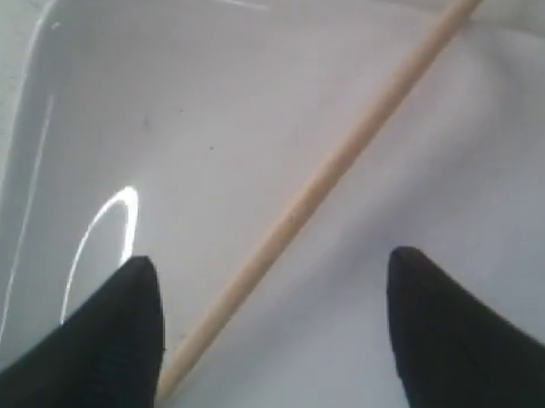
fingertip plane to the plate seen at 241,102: 96 mm
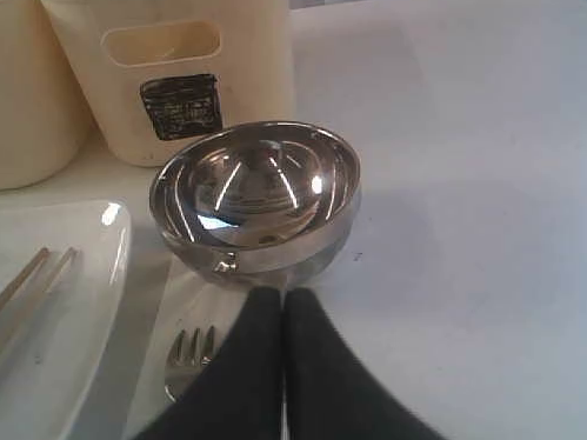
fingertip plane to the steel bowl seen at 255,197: 240 mm
